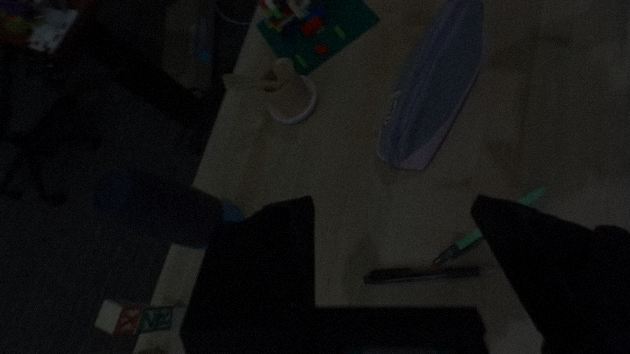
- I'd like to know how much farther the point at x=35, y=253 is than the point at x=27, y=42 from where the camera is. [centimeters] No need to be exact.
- 83 centimeters
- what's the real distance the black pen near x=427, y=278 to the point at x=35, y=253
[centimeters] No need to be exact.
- 226 centimeters
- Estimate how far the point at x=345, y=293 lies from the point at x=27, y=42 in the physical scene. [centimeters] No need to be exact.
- 128 centimeters
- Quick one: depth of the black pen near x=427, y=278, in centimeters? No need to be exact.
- 41 centimeters
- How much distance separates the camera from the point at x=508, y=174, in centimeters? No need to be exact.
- 41 centimeters
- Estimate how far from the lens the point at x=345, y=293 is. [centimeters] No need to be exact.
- 44 centimeters
